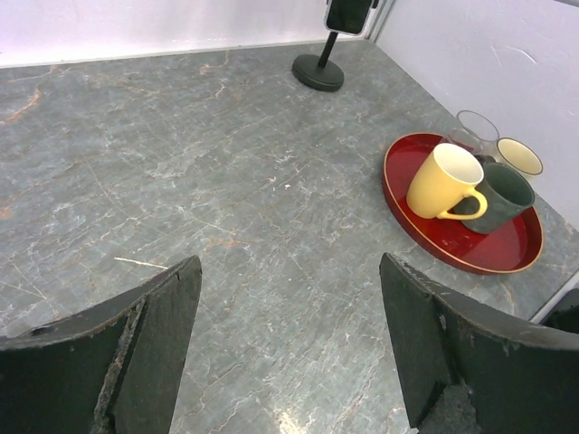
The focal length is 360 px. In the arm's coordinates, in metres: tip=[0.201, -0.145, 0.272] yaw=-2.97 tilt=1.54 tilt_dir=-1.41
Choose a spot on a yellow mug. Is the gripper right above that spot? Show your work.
Yellow mug: at (447, 178)
Going straight down, the gripper lands at: (225, 394)
Error right in the picture ~ 0.267 m
Error up in the picture ~ 0.267 m
Picture right, in the arm's axes = (cos(yaw), sin(yaw)) = (cos(-2.97), sin(-2.97)) = (-0.985, -0.171)
Picture up, in the arm's axes = (-sin(yaw), cos(yaw)) = (0.171, -0.985)
Move = error right * picture right + error up * picture up = 0.267 * (-0.985, -0.171) + 0.267 * (0.171, -0.985) = (-0.217, -0.309) m
New position = tip + move = (0.201, -0.145) + (-0.217, -0.309) = (-0.016, -0.454) m
Length of the move = sqrt((-0.217)**2 + (-0.309)**2) = 0.378 m
Lined up (within 0.02 m)? 0.378 >= 0.02, so no
